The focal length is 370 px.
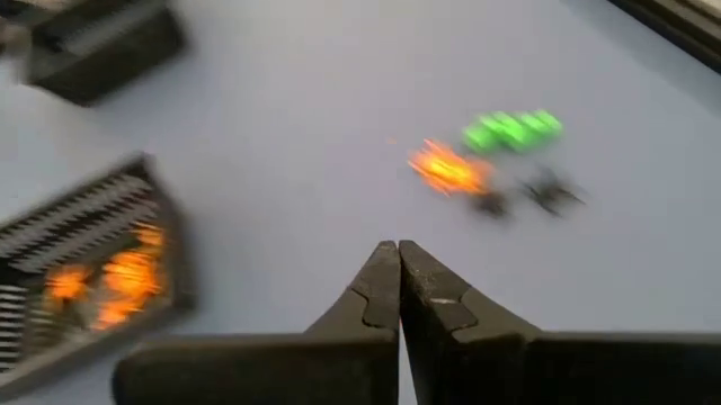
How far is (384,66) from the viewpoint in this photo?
303mm

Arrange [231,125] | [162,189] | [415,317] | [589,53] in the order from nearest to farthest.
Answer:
[415,317] < [162,189] < [589,53] < [231,125]

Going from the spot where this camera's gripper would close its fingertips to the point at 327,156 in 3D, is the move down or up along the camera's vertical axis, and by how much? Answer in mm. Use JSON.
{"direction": "up", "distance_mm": 51}

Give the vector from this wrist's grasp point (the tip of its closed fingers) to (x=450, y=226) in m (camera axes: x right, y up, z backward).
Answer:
(0.046, 0.002, -0.118)

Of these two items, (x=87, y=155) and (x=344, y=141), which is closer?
(x=344, y=141)

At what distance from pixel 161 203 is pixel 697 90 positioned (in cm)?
34.6

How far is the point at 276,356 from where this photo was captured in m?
0.03

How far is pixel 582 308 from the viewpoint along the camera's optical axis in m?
0.19

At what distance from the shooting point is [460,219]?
22.8 centimetres

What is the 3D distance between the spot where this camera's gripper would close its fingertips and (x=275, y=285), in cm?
14.6

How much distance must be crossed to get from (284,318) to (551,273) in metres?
0.16

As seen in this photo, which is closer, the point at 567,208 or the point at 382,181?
the point at 567,208

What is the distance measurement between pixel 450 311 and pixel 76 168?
0.39 m

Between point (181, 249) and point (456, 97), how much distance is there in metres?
0.22

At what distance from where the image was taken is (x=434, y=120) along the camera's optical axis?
0.27 m

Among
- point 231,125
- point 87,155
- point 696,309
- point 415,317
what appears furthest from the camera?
point 87,155

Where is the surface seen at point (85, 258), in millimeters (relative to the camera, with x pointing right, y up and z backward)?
(-206, -44, -272)

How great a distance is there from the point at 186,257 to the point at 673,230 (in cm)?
30.1

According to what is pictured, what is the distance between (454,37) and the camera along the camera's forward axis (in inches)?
11.86

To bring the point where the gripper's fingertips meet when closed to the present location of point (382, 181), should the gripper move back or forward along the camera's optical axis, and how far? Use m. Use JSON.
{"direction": "forward", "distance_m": 0.144}

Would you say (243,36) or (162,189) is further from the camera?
(243,36)

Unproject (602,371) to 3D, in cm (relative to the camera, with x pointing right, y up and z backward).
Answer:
(2.3, -1.7, -3.5)

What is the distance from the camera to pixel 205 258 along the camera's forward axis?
257mm

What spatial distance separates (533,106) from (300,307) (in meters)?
0.21

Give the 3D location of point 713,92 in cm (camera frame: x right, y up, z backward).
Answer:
(22.4, 6.8, -22.9)

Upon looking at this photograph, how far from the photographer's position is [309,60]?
1.078ft

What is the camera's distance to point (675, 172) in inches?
8.34
